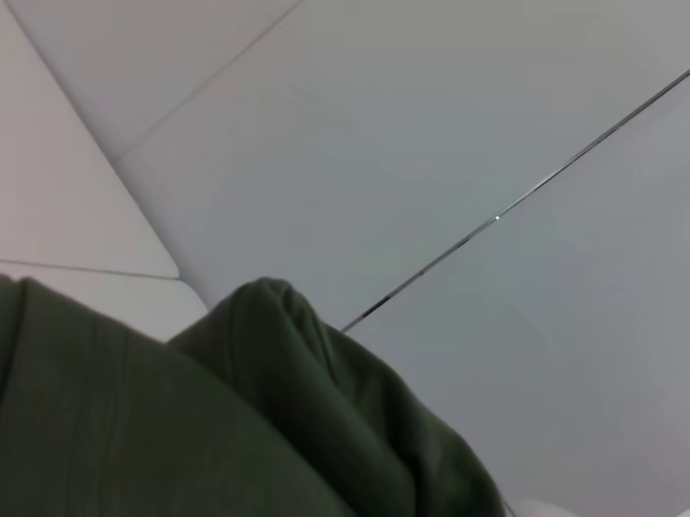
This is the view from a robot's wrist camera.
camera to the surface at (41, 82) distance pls around 89.2 cm
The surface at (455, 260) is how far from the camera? around 79.1 cm
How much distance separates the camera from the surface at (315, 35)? around 84.7 cm
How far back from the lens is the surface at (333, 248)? around 83.0 cm
